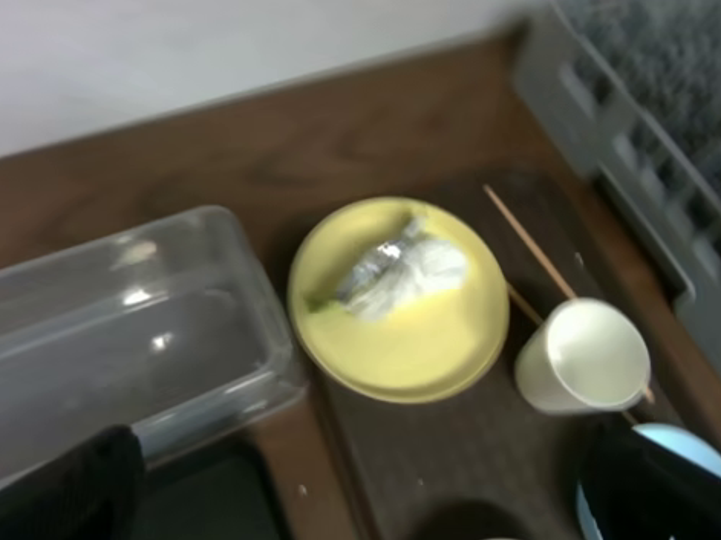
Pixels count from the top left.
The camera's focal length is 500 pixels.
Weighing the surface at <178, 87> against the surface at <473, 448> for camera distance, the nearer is the surface at <473, 448>.
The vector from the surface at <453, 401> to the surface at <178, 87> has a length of 39 centimeters.
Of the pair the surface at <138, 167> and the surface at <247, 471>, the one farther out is the surface at <138, 167>.
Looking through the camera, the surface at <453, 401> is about 41 centimeters away.
